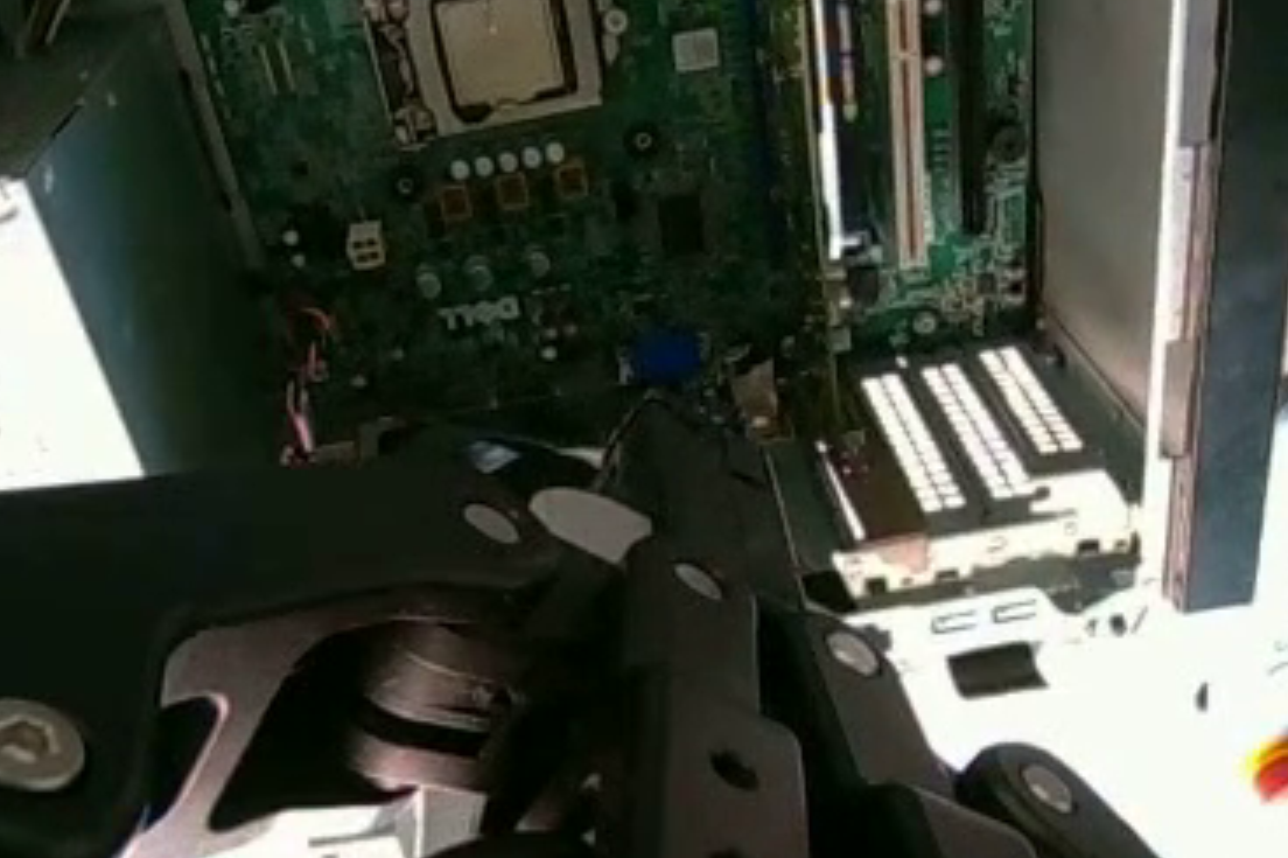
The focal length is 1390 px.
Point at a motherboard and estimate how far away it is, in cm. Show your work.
Pixel: (614, 54)
Edges: (211, 98), (1030, 98)
Size in pixels = 1030 - 211 = 819 px
True size ~ 24.9 cm
Distance from the camera = focal length * true size / size in pixels = 1390 * 24.9 / 819 = 42.3 cm
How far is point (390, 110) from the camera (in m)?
0.41
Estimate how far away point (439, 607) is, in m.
0.11
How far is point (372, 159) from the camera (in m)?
0.43
